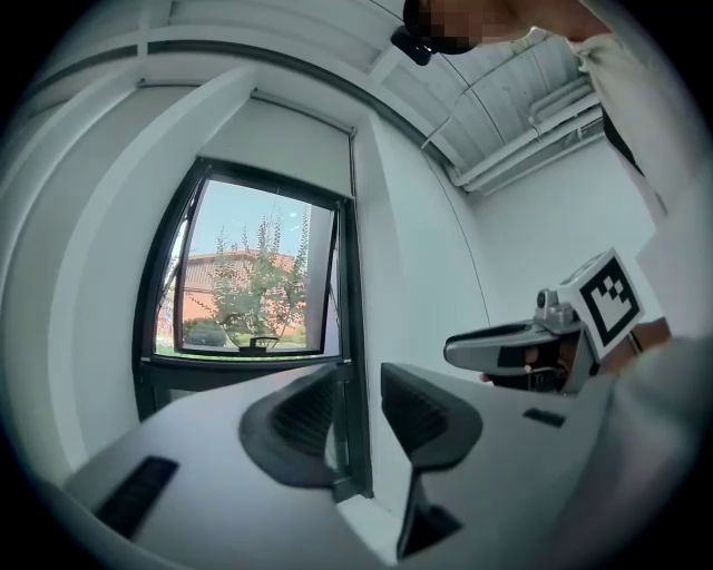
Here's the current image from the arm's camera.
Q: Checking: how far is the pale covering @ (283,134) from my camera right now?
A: Maybe 64.7 cm.
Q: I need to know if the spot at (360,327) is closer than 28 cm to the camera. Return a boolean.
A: false
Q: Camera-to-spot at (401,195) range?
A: About 65.6 cm.
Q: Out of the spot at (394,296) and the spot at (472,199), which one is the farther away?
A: The spot at (472,199) lies farther out.
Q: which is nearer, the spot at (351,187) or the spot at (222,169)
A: Should be the spot at (222,169).
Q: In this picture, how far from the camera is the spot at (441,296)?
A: Maybe 60.7 cm.
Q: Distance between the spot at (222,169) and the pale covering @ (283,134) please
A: Straight line: 37.2 cm.
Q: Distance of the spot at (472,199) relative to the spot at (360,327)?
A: 198.3 cm or so.
